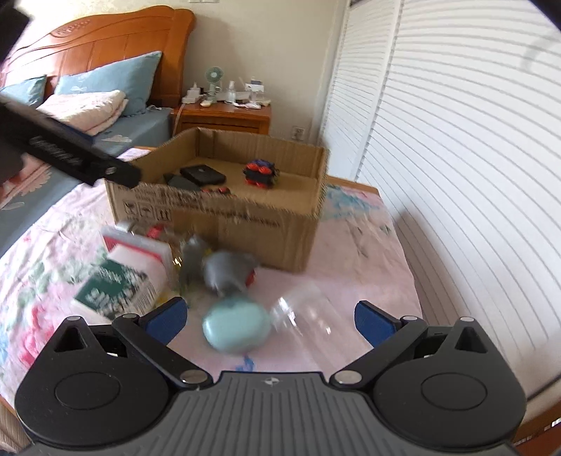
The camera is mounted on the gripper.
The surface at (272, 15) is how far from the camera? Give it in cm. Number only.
106.8
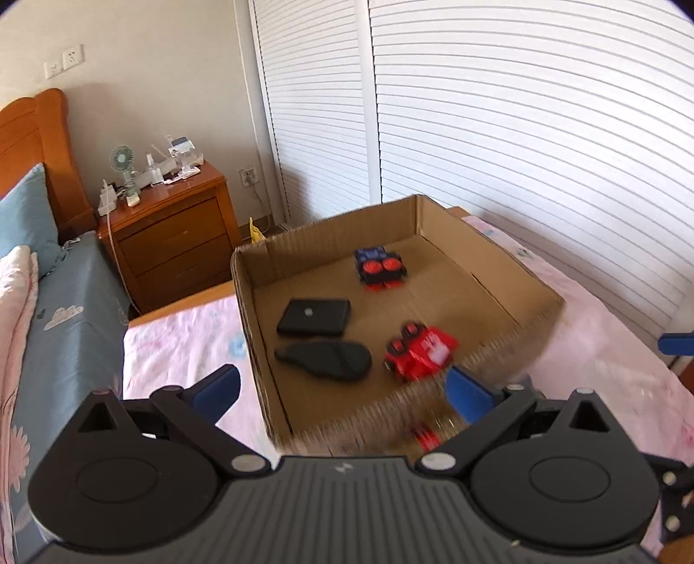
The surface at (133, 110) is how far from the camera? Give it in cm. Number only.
94.2
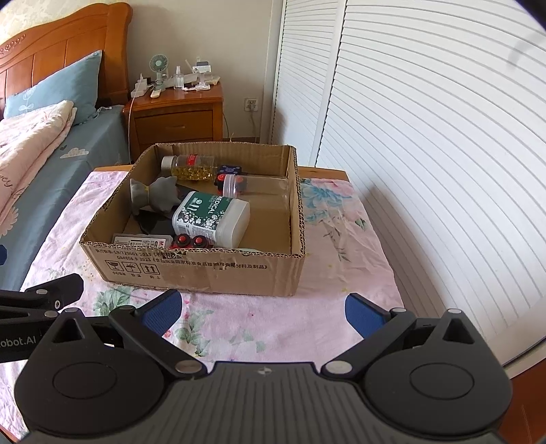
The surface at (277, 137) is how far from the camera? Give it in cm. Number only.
143.8
